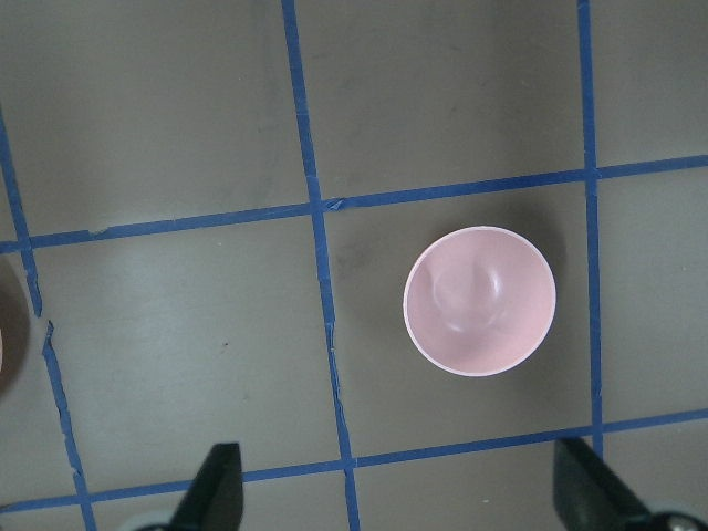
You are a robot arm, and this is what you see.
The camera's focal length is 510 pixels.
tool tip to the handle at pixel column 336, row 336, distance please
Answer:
Not in the image
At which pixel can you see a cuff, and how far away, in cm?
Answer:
No cuff in view
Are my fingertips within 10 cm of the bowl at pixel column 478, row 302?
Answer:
No
